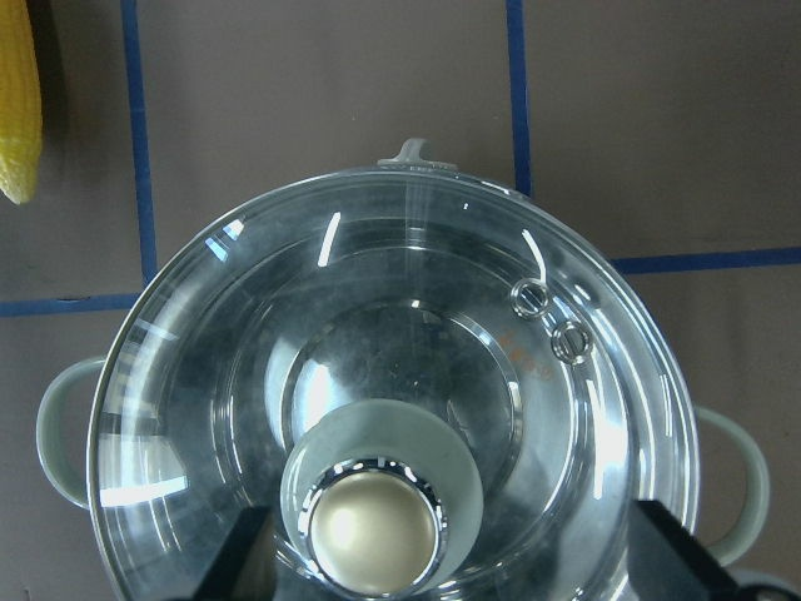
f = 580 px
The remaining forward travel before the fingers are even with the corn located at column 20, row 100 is 0.199 metres.
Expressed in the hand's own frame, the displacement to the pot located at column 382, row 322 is 0.024 metres to the left, 0.033 metres up and 0.154 metres forward.
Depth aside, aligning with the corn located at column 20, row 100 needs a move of 0.241 metres to the left and 0.160 metres up.
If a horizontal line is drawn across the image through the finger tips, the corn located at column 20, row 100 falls above it.
